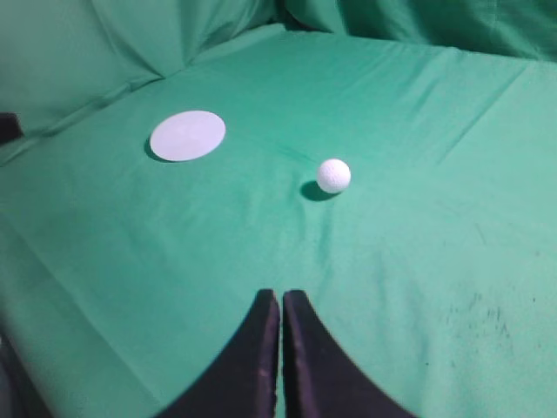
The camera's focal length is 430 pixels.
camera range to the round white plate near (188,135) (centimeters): 68.4
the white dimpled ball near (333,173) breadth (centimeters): 3.9
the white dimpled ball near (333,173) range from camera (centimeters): 49.7
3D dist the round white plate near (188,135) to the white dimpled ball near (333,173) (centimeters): 29.0
